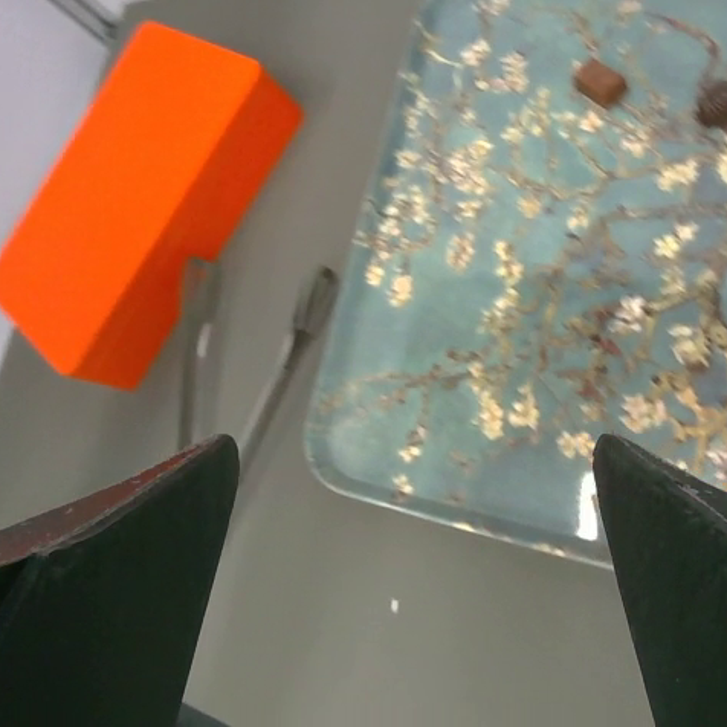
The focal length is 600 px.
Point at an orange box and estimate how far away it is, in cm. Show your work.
Position in the image: (179, 139)
Edges: (45, 356), (233, 52)
Apparent span = √((233 − 45)² + (356 − 52)²) = 357 px
Real span ≈ 31.8 cm
Depth = focal length × real span ÷ apparent span = 600 × 31.8 ÷ 357 = 53.4 cm
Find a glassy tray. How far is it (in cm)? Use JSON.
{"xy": [573, 269], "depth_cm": 40.7}
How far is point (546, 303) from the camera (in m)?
0.409
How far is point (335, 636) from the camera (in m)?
0.420
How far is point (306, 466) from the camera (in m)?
0.464
